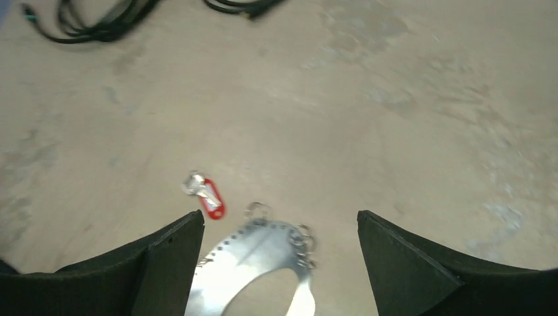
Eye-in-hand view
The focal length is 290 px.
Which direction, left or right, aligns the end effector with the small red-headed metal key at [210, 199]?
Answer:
For the small red-headed metal key at [210, 199], it's left.
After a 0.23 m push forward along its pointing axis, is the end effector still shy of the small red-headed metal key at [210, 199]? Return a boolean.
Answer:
False
